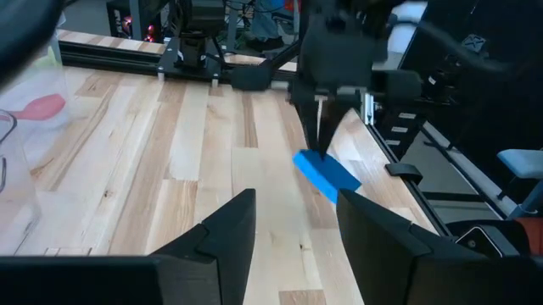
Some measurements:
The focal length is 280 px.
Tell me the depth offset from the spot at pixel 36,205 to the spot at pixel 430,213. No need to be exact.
11 centimeters
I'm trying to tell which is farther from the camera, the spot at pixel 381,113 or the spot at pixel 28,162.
The spot at pixel 381,113
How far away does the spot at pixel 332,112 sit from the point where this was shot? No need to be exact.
30 centimeters
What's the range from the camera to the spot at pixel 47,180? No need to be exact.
31 centimeters
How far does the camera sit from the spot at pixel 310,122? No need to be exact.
30 centimeters
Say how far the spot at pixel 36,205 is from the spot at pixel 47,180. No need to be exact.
5 centimeters
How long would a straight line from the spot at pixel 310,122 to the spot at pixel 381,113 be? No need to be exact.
44 centimeters
